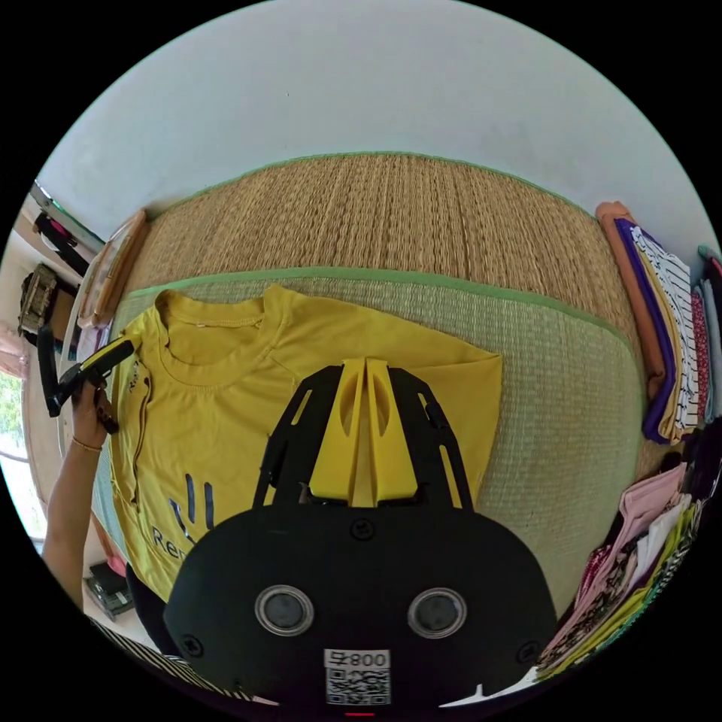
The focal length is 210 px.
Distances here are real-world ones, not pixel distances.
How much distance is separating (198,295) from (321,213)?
0.26m

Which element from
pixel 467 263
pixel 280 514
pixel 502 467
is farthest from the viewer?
pixel 467 263

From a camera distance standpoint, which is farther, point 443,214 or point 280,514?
point 443,214

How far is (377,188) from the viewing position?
280 millimetres

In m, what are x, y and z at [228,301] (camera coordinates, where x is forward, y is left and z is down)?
(0.283, 0.213, -0.104)

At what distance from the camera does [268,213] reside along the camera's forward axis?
303mm

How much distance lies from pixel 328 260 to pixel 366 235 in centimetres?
6.7

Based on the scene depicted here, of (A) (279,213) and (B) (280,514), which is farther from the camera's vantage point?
(A) (279,213)

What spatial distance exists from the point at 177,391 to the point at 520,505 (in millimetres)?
525

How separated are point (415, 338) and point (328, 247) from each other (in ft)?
0.60

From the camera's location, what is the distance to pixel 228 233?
0.31m

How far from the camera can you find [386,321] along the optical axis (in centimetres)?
23.9

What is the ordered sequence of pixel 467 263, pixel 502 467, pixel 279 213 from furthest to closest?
1. pixel 279 213
2. pixel 467 263
3. pixel 502 467

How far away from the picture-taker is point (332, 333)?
244 millimetres

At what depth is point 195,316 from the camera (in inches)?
10.83

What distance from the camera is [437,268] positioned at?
0.25 metres

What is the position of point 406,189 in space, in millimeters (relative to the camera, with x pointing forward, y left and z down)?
(273, -72, -295)

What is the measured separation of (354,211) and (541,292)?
0.31 m

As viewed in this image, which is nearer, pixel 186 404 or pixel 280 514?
pixel 280 514

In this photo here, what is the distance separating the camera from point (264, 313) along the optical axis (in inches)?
10.08

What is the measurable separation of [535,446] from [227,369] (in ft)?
1.36

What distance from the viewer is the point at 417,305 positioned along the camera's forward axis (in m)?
0.24

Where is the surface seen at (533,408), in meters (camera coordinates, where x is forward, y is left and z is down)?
(0.203, -0.206, 0.050)
